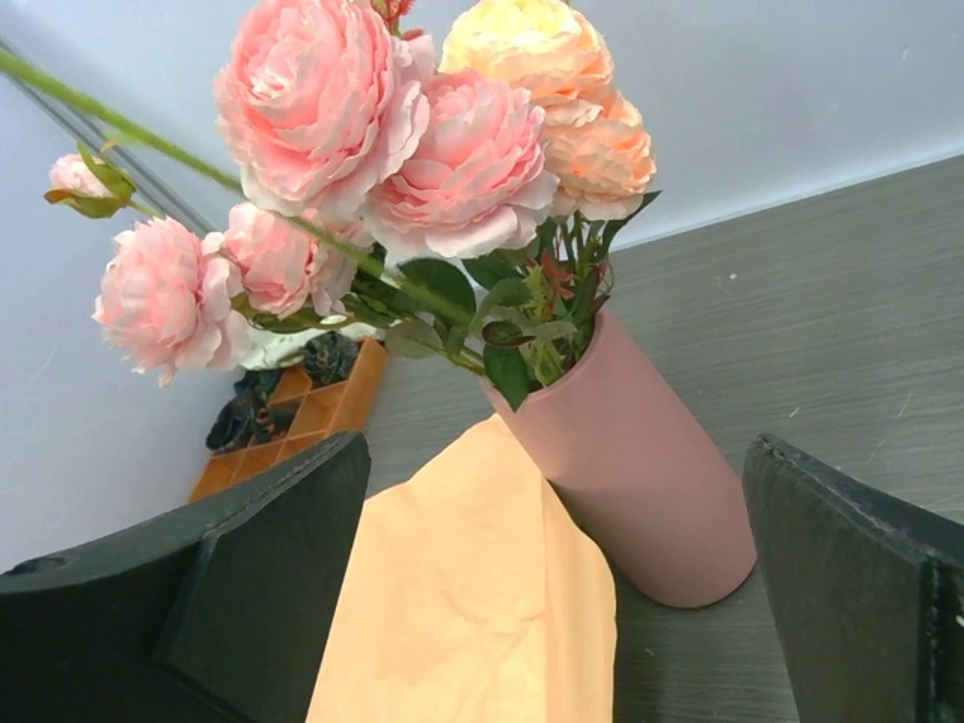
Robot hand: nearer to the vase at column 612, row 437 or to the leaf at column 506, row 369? The leaf
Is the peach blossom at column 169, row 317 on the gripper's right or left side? Left
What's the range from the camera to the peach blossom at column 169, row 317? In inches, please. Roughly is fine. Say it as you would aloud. Ten inches
